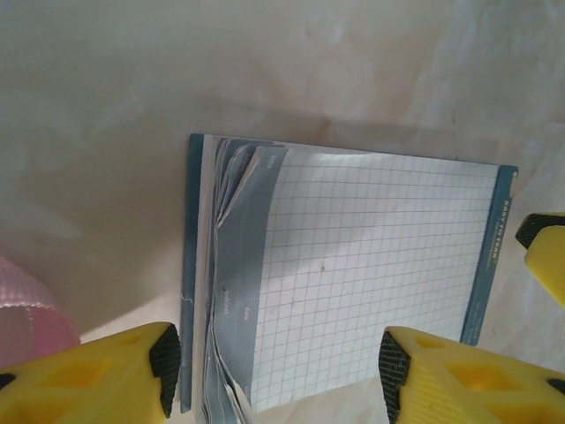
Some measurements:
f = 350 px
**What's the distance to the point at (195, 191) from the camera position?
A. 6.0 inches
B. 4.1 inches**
B

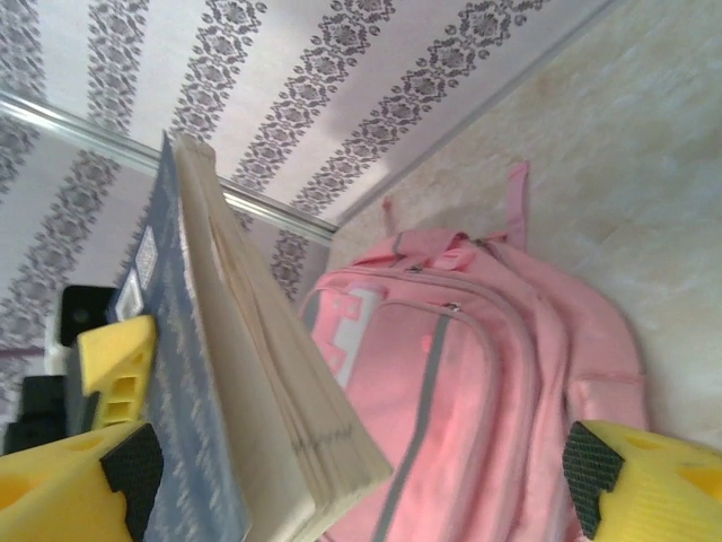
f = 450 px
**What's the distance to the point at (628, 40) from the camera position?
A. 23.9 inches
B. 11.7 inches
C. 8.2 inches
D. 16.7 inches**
D

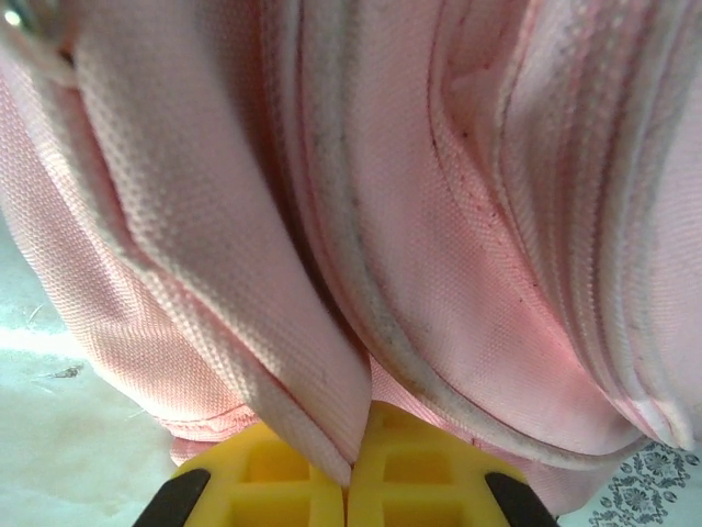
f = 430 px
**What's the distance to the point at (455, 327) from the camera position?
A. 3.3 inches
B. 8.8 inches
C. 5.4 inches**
A

